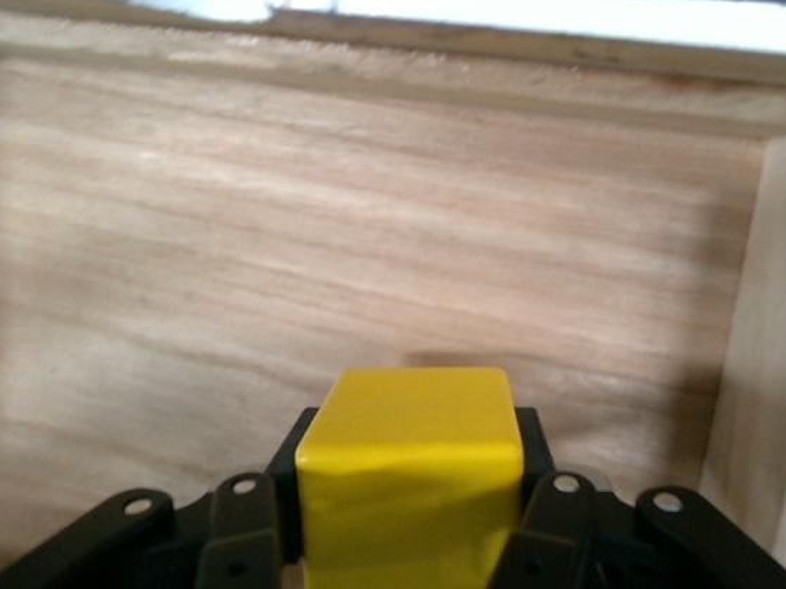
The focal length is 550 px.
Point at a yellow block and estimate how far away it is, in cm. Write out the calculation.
Location: (410, 452)
Edge pixels: (298, 478), (519, 478)
Apparent span = 519 - 298 = 221 px
True span ≈ 4.4 cm
Depth = focal length × true span / apparent span = 550 × 4.4 / 221 = 11.0 cm
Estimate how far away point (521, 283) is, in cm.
20.1
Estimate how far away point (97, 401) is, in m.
0.227
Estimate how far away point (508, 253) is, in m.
0.200
